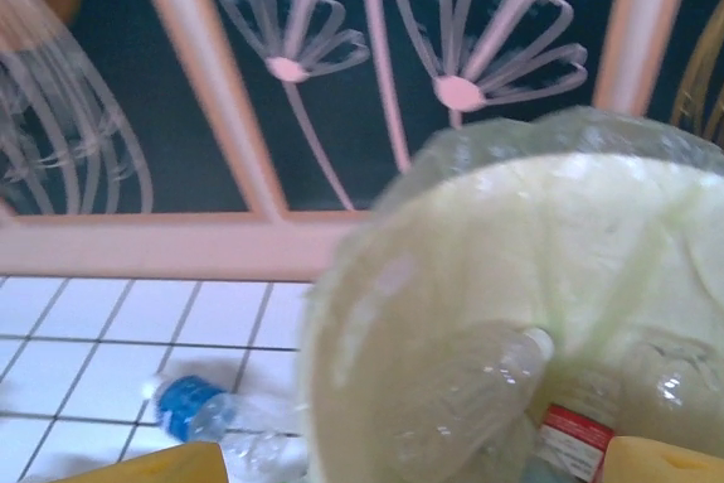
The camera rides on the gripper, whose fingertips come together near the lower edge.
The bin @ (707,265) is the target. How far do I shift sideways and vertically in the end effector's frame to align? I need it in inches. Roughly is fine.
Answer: Aligning the claw with the bin @ (707,265) in the end effector's frame takes 7 inches to the right and 2 inches down.
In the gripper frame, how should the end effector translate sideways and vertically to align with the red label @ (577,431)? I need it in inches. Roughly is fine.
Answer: Go 5 inches to the right and 8 inches down.
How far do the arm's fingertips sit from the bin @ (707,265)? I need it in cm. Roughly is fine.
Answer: 27 centimetres in a straight line.
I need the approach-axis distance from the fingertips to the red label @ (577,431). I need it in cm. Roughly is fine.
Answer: That'd be 22 centimetres.
